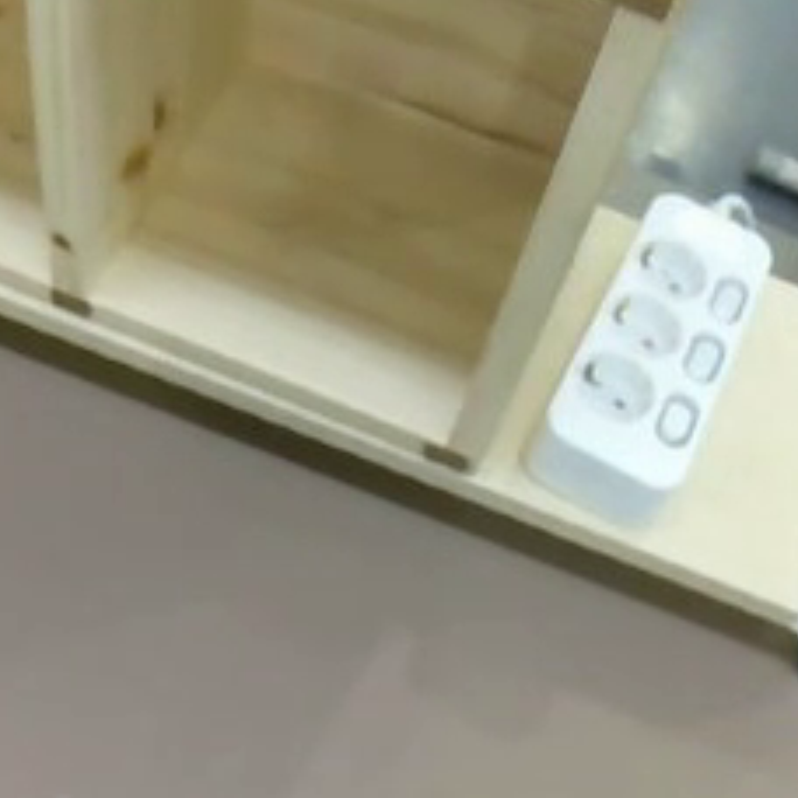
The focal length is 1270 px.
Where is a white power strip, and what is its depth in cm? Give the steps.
Position in the image: (635, 404)
Edge pixels: (592, 320), (725, 382)
Span in the image = sqrt((725 - 592)^2 + (382 - 320)^2) = 147 px
Physical span: about 7.0 cm
Depth = focal length * physical span / span in the image = 1270 * 7.0 / 147 = 60.5 cm
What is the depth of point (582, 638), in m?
0.607
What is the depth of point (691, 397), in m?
0.576
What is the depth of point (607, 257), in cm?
65.4
